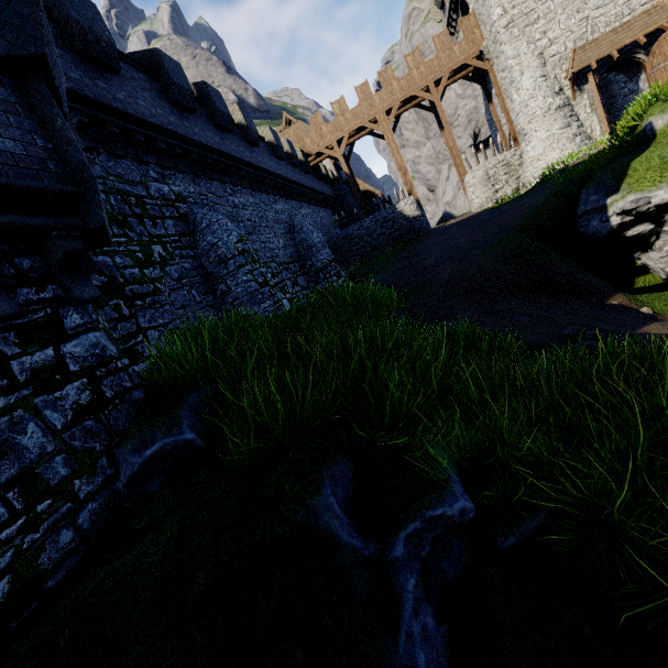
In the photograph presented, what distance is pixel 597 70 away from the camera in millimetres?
20727

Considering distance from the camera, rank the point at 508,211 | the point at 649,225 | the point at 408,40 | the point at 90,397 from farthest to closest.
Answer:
the point at 408,40 → the point at 508,211 → the point at 649,225 → the point at 90,397

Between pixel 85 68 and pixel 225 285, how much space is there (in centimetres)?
683

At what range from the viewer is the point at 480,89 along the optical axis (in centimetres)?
2900

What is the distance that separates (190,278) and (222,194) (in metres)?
5.98

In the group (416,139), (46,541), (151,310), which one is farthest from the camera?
(416,139)

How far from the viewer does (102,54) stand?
9931mm

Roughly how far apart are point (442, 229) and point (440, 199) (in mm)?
43073

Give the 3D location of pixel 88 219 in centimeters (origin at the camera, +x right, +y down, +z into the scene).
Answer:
(-316, -148, 449)

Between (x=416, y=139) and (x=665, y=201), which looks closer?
(x=665, y=201)

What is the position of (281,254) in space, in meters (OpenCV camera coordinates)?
(-2.85, -4.27, 18.76)

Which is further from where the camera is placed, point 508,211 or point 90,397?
point 508,211

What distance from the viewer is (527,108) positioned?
22.1 m

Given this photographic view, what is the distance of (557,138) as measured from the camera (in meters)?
21.7

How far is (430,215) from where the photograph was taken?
71.0 meters

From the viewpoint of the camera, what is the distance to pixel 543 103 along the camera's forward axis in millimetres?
21450

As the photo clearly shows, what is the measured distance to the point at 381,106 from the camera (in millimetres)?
26554

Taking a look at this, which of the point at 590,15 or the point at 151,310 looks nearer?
the point at 151,310

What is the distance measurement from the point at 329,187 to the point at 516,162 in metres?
17.4

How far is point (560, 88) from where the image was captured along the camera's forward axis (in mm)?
21359

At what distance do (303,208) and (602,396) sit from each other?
2519 cm

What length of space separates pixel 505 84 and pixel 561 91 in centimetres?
379

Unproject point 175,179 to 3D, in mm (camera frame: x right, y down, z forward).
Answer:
(-5626, -5477, 12407)
